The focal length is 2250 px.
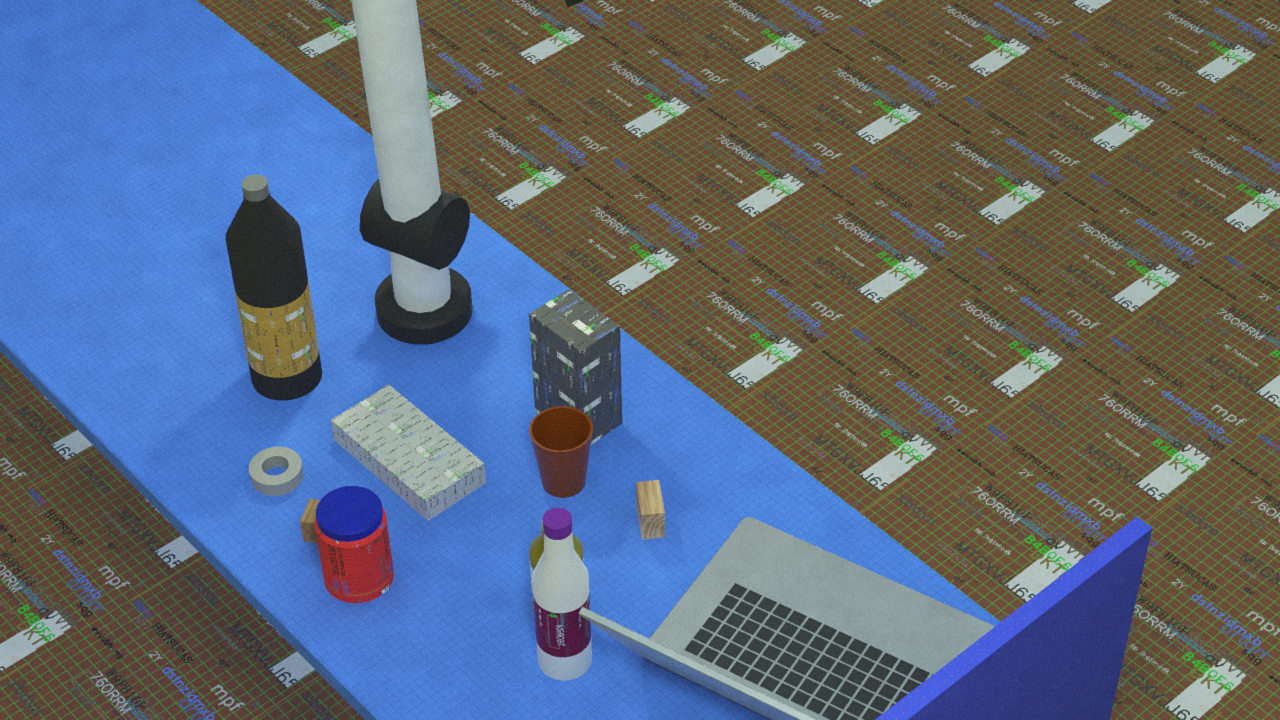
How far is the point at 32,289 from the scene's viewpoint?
9.596ft

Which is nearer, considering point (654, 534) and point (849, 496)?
point (654, 534)

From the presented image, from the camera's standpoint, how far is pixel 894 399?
3822 millimetres

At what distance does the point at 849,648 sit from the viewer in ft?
8.106

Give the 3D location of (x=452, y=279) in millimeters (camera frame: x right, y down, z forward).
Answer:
(-239, -103, 2878)

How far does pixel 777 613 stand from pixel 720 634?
70mm

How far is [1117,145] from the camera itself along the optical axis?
14.124 feet

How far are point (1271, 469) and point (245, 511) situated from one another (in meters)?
1.831

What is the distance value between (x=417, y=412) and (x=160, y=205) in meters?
0.575

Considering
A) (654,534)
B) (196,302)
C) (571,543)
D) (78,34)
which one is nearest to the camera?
(571,543)

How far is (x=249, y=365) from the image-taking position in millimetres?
2765

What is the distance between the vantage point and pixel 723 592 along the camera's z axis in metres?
2.531

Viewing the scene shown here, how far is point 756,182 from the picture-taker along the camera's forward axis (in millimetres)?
4238

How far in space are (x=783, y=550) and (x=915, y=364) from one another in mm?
1360

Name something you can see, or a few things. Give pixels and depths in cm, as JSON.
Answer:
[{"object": "cup", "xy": [562, 449], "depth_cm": 267.1}]

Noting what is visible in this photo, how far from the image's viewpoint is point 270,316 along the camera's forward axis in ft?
8.777

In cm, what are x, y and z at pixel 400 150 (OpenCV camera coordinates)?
(-28.1, -24.6, 264.6)

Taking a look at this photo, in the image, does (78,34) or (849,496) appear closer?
(78,34)
